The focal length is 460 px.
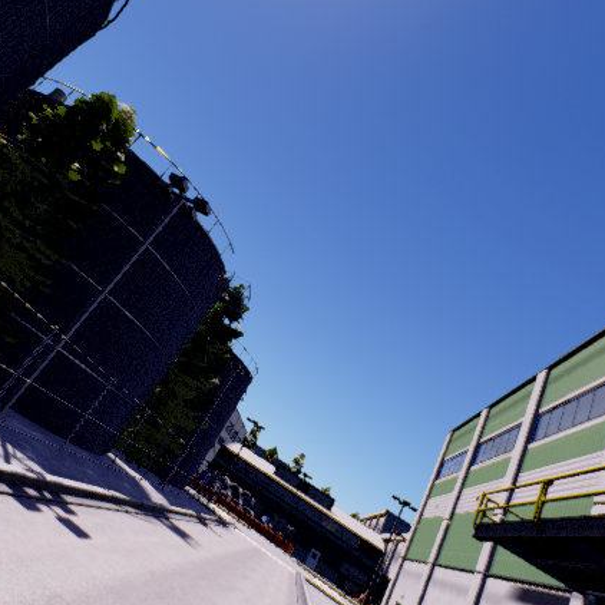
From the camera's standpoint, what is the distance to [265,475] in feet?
257

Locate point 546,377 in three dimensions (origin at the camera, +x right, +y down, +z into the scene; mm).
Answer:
(11867, 3529, 24431)

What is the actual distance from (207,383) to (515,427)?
2234cm

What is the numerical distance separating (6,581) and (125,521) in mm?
8953

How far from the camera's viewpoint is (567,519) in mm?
9813

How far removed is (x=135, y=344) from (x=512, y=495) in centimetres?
1867

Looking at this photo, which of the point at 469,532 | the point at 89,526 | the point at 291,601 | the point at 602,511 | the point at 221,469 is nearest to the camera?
the point at 89,526

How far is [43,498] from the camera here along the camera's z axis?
9.92m

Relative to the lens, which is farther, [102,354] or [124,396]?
[124,396]

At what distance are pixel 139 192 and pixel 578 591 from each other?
2152cm

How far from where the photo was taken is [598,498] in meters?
15.2

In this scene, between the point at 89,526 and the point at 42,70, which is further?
the point at 42,70

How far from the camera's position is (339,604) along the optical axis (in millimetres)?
41704

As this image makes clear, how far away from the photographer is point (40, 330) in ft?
62.1

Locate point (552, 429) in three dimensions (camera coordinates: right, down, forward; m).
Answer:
(10.60, 5.30, 21.57)

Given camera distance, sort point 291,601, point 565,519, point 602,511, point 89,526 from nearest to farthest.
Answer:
1. point 565,519
2. point 89,526
3. point 602,511
4. point 291,601

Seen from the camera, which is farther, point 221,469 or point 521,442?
point 221,469

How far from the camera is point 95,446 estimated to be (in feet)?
76.1

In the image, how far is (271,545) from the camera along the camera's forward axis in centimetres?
6359

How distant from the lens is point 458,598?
22.7 meters

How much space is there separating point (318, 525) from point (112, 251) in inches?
2633

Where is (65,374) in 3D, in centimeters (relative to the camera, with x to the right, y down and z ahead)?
(-1068, 316, 1990)

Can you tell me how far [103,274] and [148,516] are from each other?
34.0 ft
